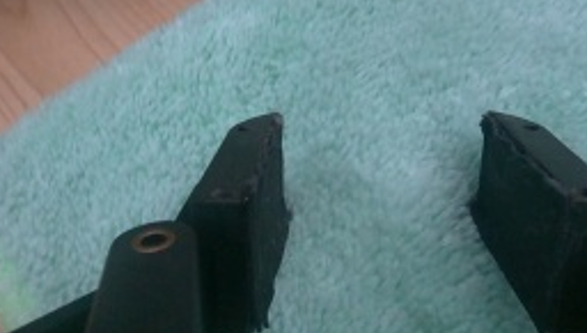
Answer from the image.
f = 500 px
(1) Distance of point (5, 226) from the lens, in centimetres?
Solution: About 11.1 centimetres
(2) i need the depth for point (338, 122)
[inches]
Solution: About 4.2 inches
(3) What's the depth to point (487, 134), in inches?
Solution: About 3.5 inches
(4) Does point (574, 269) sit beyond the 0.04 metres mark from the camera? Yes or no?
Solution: Yes
